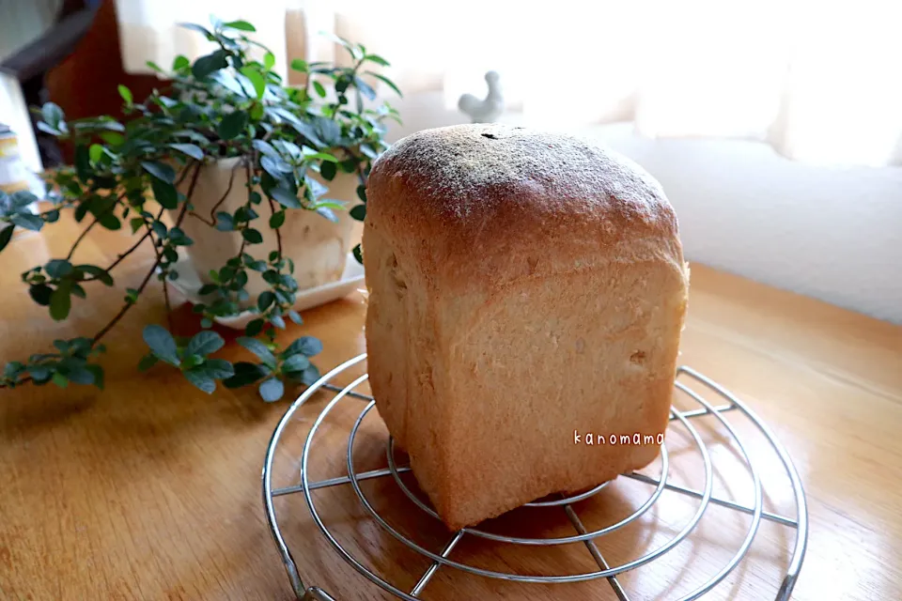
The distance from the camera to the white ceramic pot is 42.4 centimeters.
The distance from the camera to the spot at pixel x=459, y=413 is 27.6 centimeters.
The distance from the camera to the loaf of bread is 26.7 centimeters.
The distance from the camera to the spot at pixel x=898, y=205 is 42.2 centimeters.
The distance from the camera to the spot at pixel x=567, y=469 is 30.4 centimeters.
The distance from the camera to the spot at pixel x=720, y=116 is 42.9 centimeters.
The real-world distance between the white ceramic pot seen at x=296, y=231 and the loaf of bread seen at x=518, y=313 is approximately 20.1 centimeters.
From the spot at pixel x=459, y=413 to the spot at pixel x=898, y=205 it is 31.7 centimeters.
